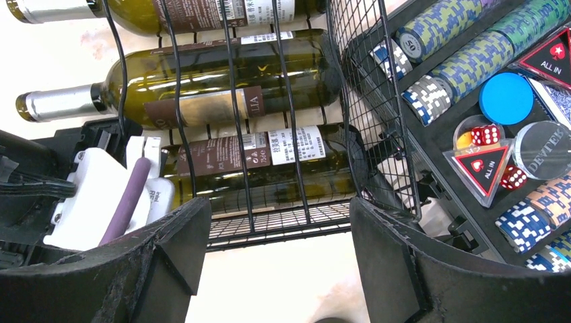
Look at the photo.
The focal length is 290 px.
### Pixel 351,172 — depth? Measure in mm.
About 259 mm

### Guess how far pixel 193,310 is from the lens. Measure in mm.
About 327 mm

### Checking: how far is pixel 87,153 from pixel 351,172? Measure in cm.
About 19.8 cm

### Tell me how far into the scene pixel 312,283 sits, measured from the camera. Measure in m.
About 0.331 m

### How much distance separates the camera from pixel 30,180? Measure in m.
About 0.167 m

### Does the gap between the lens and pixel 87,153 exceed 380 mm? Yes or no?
No

